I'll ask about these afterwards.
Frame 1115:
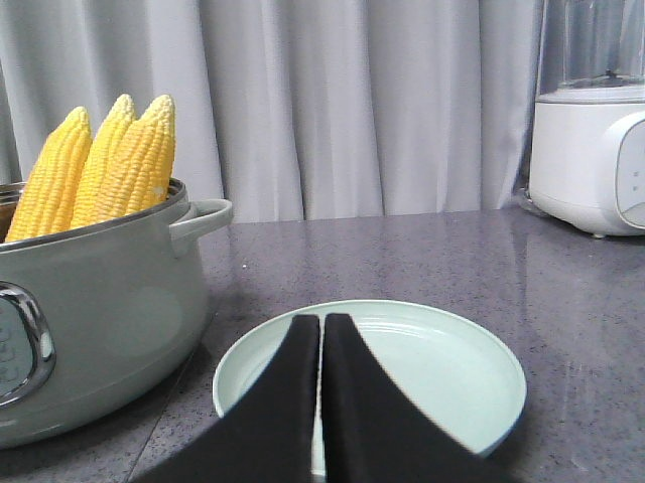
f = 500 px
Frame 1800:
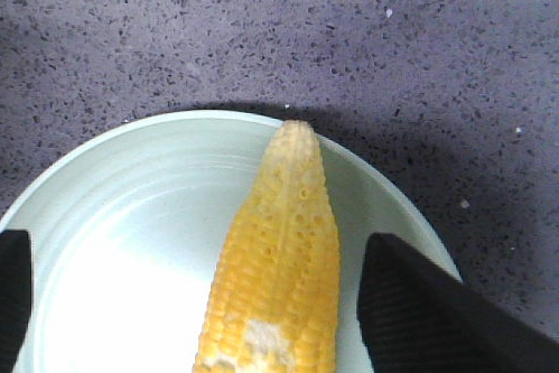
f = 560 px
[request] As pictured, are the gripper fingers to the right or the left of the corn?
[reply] left
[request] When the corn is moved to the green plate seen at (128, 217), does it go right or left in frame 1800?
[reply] left
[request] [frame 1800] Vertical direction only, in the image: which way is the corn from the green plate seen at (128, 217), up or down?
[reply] down
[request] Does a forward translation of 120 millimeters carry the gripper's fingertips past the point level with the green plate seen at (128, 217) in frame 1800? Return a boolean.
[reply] true
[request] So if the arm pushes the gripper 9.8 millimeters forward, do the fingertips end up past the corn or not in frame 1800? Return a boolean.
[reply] false
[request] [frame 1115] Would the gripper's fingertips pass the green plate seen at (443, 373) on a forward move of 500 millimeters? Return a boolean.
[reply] true
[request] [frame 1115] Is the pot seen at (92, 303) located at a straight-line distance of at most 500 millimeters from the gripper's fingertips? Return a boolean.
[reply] true
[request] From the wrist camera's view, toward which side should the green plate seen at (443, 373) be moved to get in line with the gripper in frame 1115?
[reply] left
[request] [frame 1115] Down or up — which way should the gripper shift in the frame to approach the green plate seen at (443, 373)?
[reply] down
